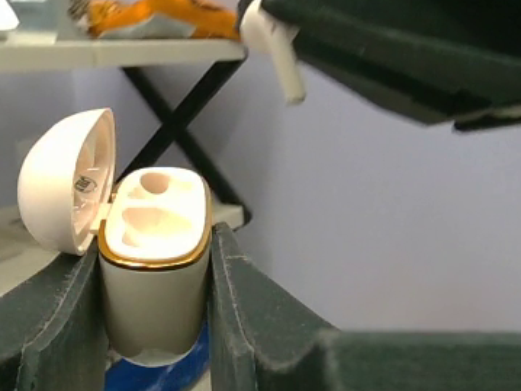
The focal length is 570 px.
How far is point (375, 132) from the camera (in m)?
0.675
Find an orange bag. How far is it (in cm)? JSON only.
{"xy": [214, 21], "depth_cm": 61.3}
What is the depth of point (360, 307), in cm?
72.9
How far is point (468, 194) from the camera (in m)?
0.636
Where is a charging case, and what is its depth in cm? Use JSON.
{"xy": [148, 224], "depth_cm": 12.0}
